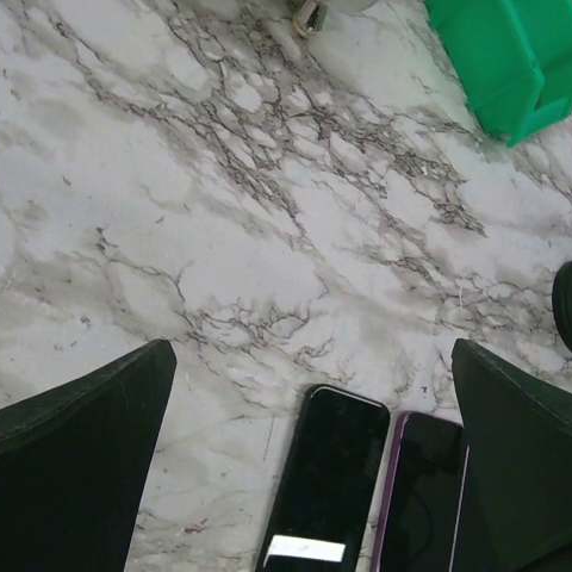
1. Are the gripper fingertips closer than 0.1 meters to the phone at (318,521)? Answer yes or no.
No
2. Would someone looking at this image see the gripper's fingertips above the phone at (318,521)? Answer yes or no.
Yes
